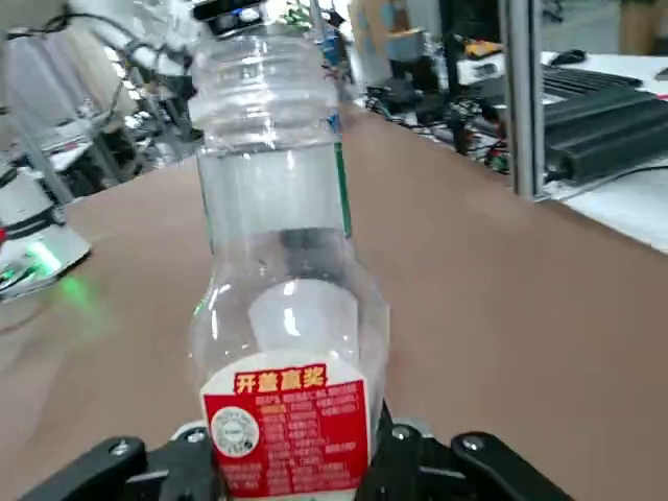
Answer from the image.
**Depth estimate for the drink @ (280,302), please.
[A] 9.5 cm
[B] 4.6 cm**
[A]

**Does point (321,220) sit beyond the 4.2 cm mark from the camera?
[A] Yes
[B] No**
[A]

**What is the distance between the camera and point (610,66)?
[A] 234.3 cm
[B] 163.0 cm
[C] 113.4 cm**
[C]

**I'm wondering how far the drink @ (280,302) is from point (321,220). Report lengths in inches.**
0.9 in

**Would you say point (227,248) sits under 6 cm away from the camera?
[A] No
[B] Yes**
[A]

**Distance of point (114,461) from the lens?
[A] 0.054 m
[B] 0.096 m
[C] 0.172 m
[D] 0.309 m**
[B]

